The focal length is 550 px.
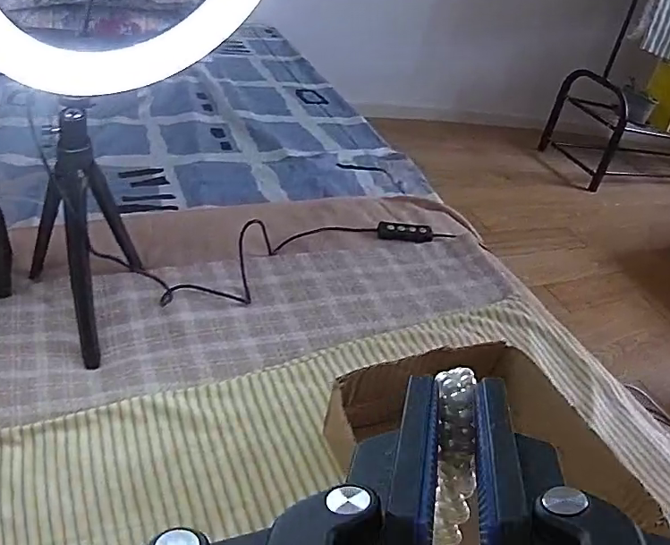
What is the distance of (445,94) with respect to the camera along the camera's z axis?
6.430ft

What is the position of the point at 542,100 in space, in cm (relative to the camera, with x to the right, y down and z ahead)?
(85.5, -73.0, 212.5)

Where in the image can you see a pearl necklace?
[455,449]

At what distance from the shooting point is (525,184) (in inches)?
67.18

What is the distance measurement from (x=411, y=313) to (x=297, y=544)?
49.5cm

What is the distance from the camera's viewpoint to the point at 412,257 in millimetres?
640

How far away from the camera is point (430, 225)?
2.321ft

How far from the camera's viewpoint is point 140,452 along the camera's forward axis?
37.1cm

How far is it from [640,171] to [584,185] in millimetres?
505

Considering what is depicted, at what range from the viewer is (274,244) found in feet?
1.999

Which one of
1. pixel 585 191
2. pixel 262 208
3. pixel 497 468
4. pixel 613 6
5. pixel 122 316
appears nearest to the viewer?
pixel 497 468

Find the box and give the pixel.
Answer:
(359,403)

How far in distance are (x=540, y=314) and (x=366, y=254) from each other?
218 mm

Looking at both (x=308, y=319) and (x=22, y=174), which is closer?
(x=308, y=319)

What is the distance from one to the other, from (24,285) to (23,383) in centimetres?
12.6

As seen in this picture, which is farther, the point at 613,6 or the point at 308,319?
the point at 613,6

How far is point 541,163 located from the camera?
74.13 inches

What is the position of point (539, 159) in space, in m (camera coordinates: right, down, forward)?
(0.751, -0.421, 1.915)

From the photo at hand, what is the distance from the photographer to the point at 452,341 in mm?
527
